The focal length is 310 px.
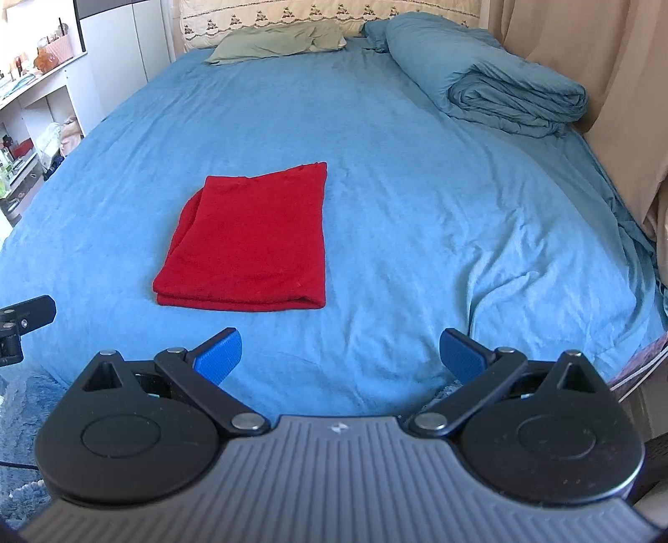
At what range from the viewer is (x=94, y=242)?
49.0 centimetres

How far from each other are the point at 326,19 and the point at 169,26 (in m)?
1.05

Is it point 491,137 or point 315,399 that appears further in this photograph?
point 491,137

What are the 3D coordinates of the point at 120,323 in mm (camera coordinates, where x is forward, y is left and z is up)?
(378, 332, -88)

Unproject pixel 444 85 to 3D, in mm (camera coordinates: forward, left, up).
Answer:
(653, -265, 454)

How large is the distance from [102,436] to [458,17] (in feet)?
6.84

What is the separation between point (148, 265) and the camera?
1.490 ft

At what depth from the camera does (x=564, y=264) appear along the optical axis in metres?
0.42

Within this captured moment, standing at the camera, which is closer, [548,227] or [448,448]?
[448,448]

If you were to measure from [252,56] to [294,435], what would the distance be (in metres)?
1.59

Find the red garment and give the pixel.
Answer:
[251,242]

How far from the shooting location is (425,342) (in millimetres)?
368

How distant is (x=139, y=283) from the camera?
0.43 meters

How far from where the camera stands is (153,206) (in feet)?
1.82

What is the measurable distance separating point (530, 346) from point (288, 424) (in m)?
0.39

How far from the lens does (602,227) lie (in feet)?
1.58

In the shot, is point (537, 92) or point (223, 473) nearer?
point (223, 473)

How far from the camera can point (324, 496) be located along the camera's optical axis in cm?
4.0
